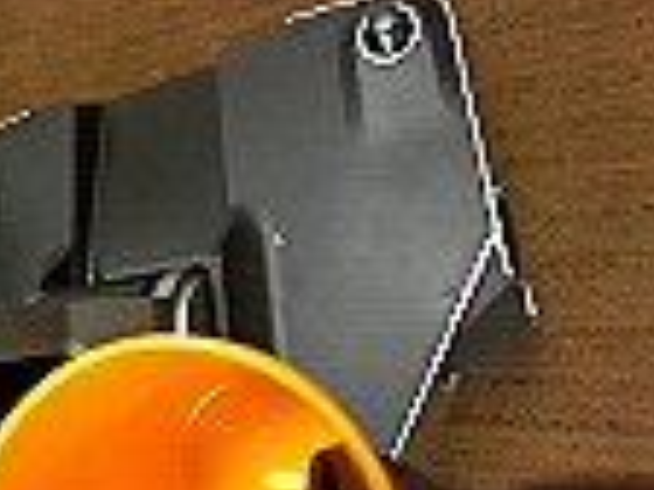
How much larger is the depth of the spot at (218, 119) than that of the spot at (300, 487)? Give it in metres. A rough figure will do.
0.40 meters
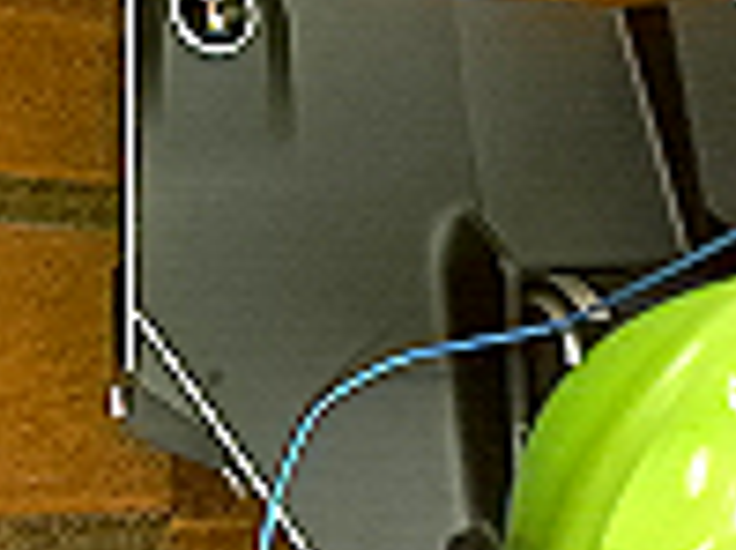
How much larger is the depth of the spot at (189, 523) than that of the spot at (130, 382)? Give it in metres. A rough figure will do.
0.29 meters
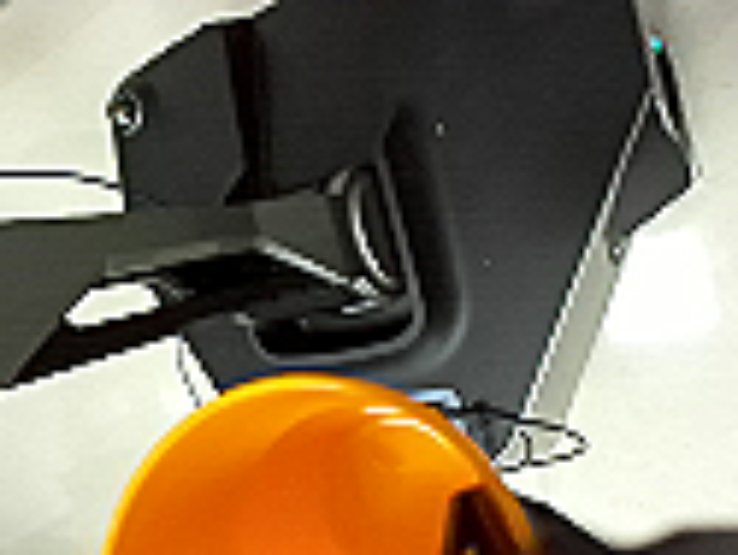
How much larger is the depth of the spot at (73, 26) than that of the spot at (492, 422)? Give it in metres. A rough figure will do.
0.72 meters
